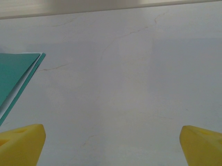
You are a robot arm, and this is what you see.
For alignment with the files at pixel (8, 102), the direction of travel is left.
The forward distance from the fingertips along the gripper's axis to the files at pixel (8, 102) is 10.7 cm.
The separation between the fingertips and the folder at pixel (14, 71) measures 25.5 cm.
